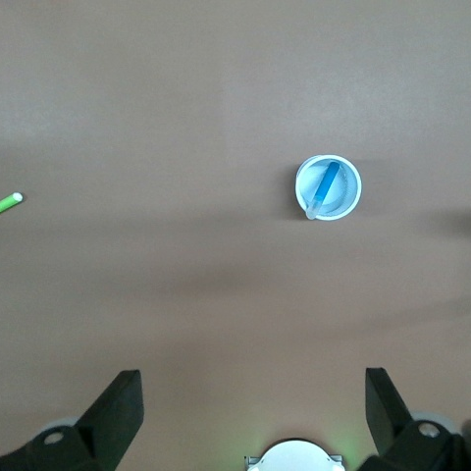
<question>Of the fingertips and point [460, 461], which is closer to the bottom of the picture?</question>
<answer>point [460, 461]</answer>
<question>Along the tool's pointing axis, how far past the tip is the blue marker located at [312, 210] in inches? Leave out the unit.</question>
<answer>14.4</answer>
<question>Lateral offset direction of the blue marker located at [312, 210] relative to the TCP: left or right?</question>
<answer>right</answer>
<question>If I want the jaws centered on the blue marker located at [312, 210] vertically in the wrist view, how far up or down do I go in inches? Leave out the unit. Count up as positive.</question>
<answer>2.1</answer>
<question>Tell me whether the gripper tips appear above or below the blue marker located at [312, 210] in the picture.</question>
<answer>below</answer>
